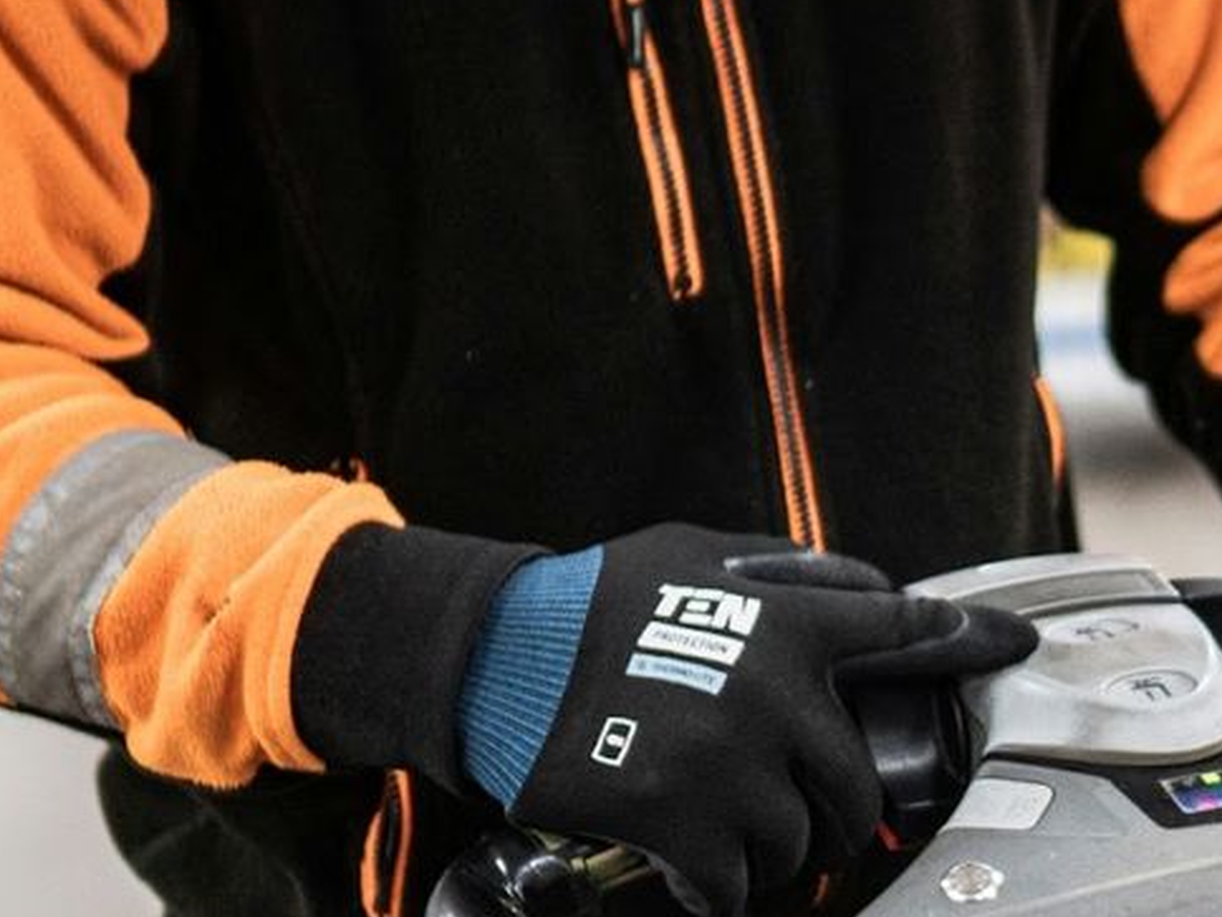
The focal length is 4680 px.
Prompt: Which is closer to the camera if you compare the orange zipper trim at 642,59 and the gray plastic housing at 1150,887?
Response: gray plastic housing

